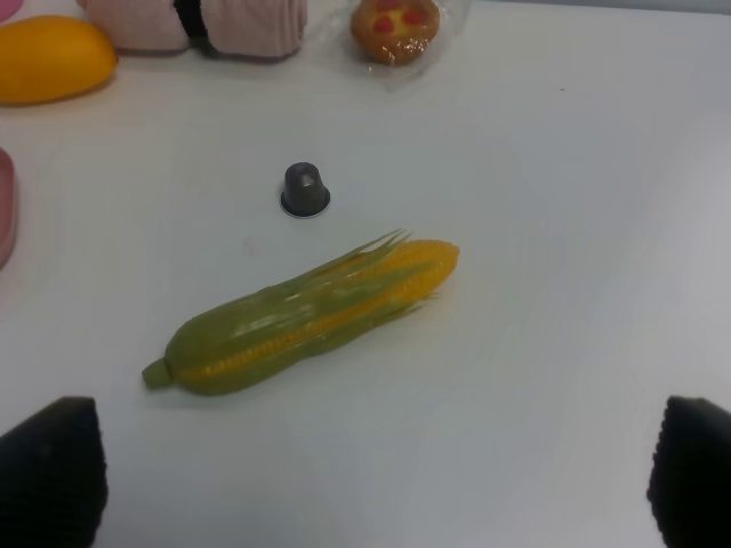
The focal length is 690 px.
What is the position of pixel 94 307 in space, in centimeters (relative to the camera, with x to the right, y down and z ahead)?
(-17.3, 2.1, 44.2)

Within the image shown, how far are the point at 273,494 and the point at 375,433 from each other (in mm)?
64

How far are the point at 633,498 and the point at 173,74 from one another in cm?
45.9

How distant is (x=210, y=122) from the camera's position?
0.54 meters

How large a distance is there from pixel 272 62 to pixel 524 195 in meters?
0.24

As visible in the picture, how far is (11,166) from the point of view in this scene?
0.50 metres

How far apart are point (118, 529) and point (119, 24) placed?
381 mm

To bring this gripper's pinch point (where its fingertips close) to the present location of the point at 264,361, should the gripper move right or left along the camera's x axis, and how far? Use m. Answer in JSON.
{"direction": "left", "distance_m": 0.061}

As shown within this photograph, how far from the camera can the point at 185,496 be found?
372 mm

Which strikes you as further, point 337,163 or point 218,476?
point 337,163

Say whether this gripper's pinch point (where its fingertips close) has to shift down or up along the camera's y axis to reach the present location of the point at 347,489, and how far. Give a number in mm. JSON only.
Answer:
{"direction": "down", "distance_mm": 85}

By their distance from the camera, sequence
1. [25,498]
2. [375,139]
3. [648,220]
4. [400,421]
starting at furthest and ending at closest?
[375,139]
[648,220]
[400,421]
[25,498]

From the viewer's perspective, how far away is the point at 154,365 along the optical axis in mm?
396

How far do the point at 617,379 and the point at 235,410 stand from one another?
0.22 m

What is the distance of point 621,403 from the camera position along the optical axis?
40.4 cm

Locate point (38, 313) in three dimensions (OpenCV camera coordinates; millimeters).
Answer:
(-206, 24, 440)

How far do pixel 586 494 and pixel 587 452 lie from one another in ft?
0.08

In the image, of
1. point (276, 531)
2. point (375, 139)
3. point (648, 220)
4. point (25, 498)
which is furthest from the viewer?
point (375, 139)

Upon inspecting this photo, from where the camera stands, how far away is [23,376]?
41.3 cm

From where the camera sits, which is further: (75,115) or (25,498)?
(75,115)

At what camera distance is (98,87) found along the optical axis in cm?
56.6

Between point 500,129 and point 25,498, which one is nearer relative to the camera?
point 25,498

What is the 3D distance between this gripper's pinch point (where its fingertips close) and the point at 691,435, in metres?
0.05

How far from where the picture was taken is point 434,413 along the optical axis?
40.0 cm

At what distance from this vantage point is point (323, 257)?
0.47m

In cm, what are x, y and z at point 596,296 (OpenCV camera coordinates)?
(14.6, 1.4, 44.8)

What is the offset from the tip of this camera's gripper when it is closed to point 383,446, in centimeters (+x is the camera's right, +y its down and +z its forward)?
(0.6, 6.6, 26.8)
